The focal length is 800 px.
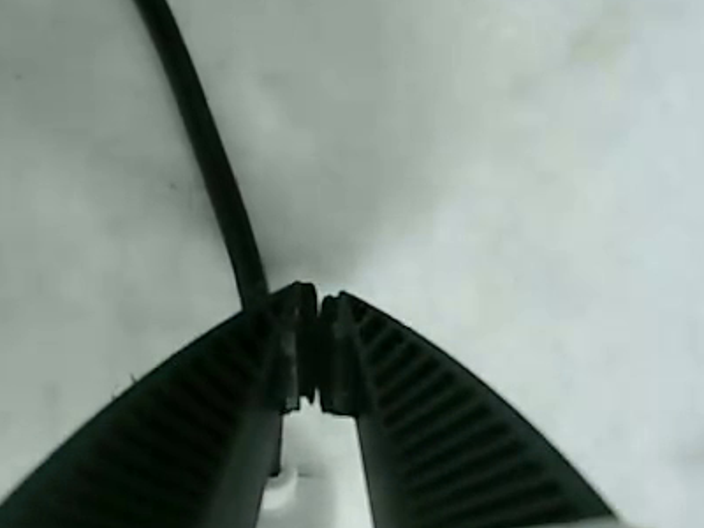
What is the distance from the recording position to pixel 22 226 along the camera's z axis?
0.459 ft

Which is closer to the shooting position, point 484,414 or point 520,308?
point 484,414

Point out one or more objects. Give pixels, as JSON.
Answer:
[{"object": "black cord", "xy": [166, 37]}]

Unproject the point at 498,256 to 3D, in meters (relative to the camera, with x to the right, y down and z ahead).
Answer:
(0.025, -0.001, 0.138)

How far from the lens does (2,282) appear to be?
0.480 ft

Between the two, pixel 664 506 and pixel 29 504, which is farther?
pixel 664 506

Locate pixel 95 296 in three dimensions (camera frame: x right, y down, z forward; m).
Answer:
(-0.047, 0.006, 0.147)

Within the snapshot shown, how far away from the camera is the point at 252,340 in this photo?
0.119 metres

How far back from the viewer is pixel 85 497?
0.092 meters

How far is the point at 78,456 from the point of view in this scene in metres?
0.097

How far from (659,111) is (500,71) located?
0.024 metres

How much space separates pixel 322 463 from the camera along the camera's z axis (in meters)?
0.164

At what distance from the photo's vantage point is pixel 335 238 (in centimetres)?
13.8

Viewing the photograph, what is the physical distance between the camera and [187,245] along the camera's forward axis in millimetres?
141

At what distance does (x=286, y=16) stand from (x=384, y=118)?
0.022 m

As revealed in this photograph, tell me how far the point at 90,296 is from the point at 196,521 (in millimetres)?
69
